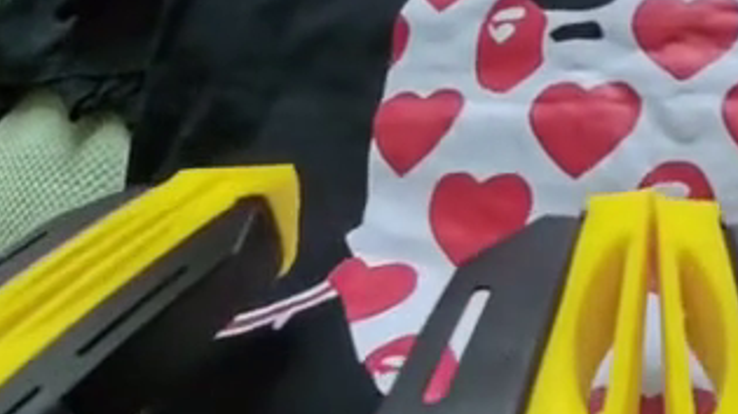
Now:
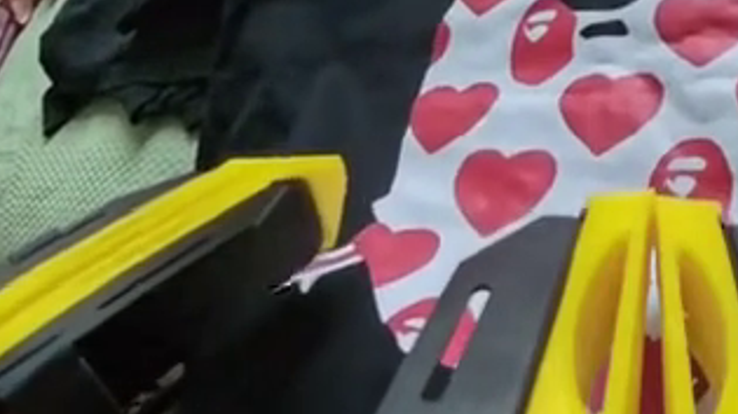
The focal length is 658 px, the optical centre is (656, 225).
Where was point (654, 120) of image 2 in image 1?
[632, 137]
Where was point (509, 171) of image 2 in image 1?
[482, 198]
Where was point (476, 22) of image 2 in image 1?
[437, 17]
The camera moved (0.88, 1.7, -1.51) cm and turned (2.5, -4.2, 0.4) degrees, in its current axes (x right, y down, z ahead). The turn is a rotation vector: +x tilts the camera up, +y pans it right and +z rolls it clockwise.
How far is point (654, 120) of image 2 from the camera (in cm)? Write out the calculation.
Match in image 1: (632, 137)
Lens distortion: small
Corrected for the turn = (632, 137) rotated by (-2.5, 4.2, -0.4) degrees = (680, 166)
Shift in y = 166 − 120 = 46 px
Pixels from centre = 166 − 225 = -59 px
Depth = (focal length × move down − pixels from centre × move ahead) / shift = (658 × 1.7 − (-59) × (-1.51)) / 46 = (1118.6 − 89.09) / 46 = 1029.51 / 46 = 22.4 cm
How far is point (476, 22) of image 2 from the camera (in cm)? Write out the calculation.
Match in image 1: (437, 17)
Lens distortion: too large to triangulate
Depth ≈ 27.0 cm
